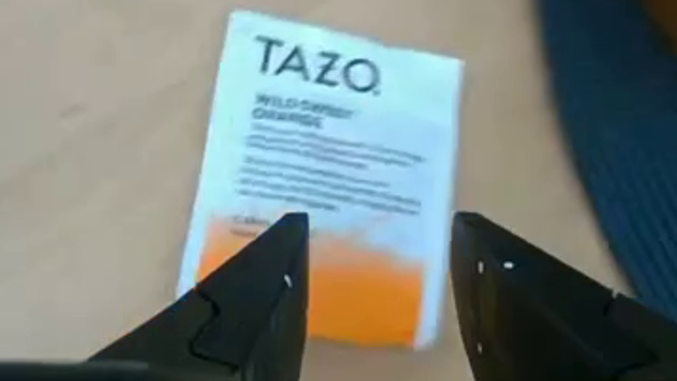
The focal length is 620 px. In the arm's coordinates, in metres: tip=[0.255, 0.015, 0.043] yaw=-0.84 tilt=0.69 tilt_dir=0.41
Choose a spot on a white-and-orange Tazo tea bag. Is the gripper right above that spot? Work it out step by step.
White-and-orange Tazo tea bag: at (329, 207)
Going straight down, the gripper lands at: (300, 264)
Offset right in the image ≈ 0.008 m
Offset up in the image ≈ 0.015 m
Image right, in the arm's axes = (cos(yaw), sin(yaw)) = (cos(-0.84), sin(-0.84)) = (0.667, -0.745)
Image up, in the arm's axes = (-sin(yaw), cos(yaw)) = (0.745, 0.667)
Move = offset right × image right + offset up × image up = 0.008 × (0.667, -0.745) + 0.015 × (0.745, 0.667) = (0.017, 0.004) m
Goal = tip + move = (0.255, 0.015) + (0.017, 0.004) = (0.272, 0.019) m
Distance to move = √(0.017² + 0.004²) = 0.017 m
Lined up (within 0.02 m)? 0.017 < 0.02, so yes
